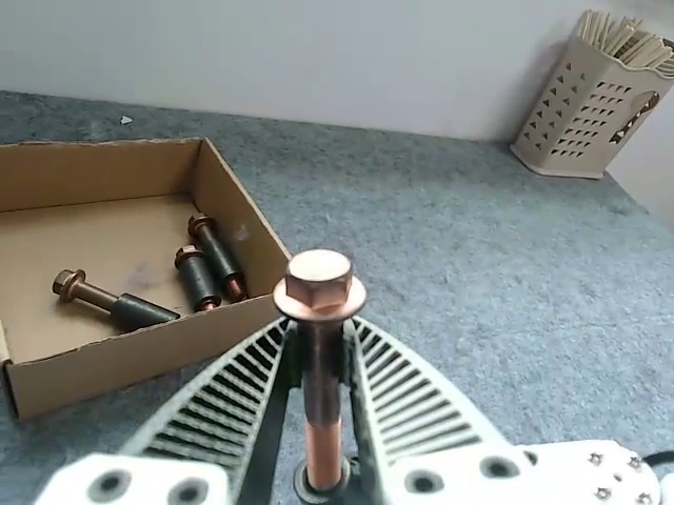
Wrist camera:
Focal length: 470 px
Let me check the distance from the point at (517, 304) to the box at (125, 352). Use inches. They're about 12.5 inches apart.
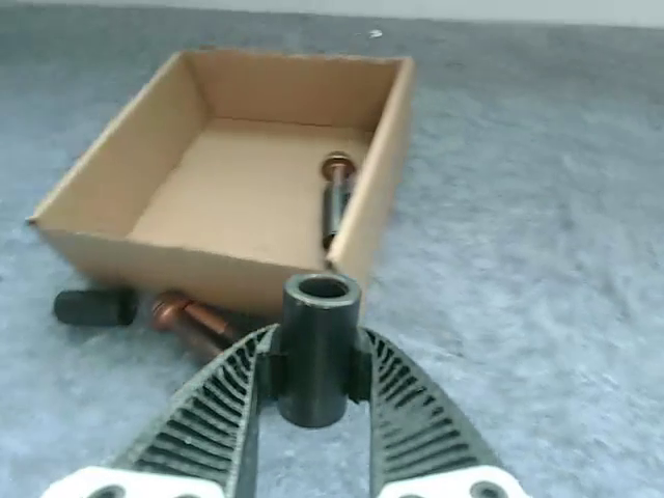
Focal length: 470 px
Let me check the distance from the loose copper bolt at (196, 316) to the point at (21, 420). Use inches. They're about 3.4 inches apart.
